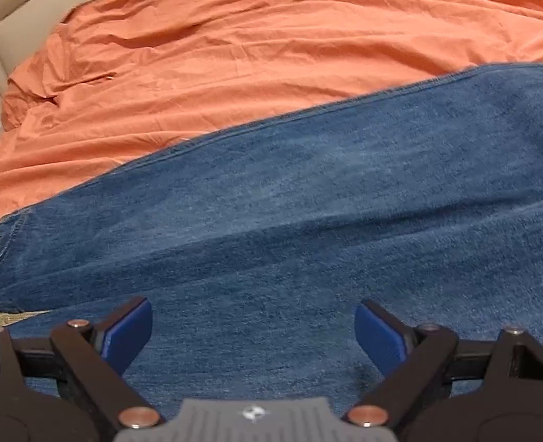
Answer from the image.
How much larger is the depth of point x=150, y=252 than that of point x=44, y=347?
230mm
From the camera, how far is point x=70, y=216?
397mm
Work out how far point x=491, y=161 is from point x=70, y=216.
422mm
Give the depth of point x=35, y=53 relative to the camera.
987mm
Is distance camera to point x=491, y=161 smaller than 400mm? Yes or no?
Yes
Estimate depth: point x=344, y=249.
246mm
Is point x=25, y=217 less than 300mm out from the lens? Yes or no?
No
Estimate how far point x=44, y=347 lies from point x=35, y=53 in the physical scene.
1274mm
